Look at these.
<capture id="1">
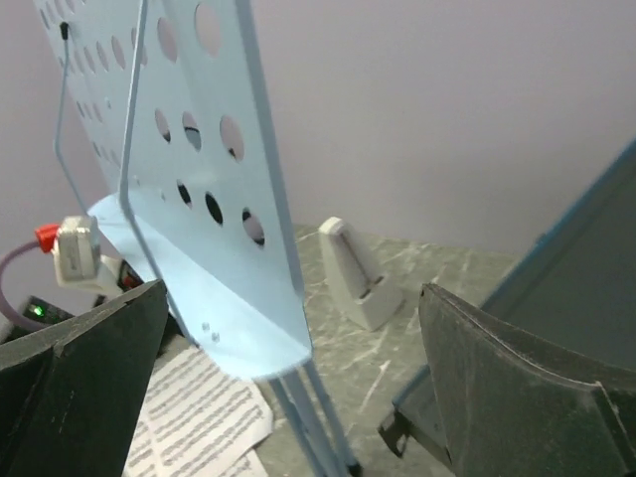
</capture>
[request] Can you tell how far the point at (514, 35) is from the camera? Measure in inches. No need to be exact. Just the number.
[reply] 21
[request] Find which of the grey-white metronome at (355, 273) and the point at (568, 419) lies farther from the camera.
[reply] grey-white metronome at (355, 273)
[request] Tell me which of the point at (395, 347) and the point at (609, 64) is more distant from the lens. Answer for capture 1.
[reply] point at (395, 347)
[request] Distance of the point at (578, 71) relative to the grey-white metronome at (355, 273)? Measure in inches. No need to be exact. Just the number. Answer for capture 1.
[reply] 16
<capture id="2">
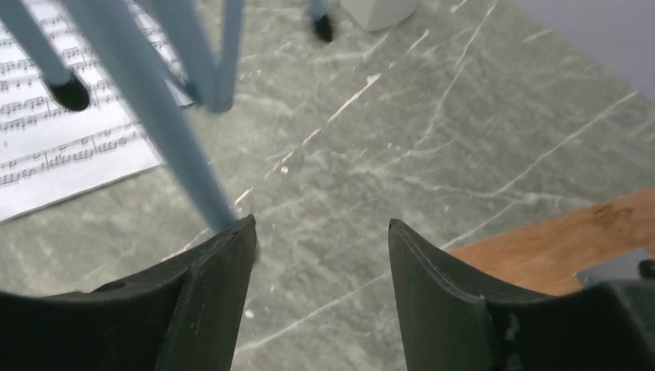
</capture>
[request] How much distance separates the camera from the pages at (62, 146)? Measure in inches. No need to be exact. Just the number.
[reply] 13
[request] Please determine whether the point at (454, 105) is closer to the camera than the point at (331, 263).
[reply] no
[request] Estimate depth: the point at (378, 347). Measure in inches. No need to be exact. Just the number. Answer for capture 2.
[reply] 12
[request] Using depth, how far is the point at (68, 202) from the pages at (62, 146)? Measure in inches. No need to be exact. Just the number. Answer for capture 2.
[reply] 2
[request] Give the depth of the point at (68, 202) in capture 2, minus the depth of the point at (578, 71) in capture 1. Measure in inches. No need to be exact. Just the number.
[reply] -8
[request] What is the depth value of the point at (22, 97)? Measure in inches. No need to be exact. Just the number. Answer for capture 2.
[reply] 13
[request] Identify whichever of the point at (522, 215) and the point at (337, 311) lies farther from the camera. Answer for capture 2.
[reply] point at (522, 215)
